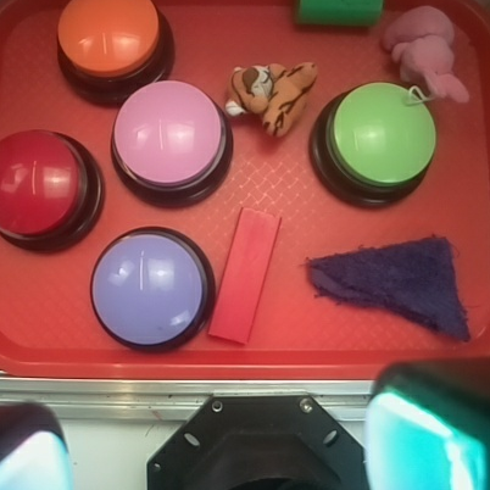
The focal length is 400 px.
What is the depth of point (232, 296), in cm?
28.7
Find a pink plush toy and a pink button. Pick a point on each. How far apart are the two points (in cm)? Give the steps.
Pink plush toy: at (427, 49), depth ≈ 26.7 cm
Pink button: at (172, 134), depth ≈ 27.0 cm
Difference across the image ≈ 18.7 cm
Depth difference = 27.0 - 26.7 = 0.3 cm
Distance = sqrt(difference across the image^2 + depth difference^2) = sqrt(18.7^2 + 0.3^2) = 18.7 cm
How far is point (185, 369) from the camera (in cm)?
28.7
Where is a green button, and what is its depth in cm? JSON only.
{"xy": [380, 137], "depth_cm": 26.2}
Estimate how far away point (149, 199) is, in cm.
29.6
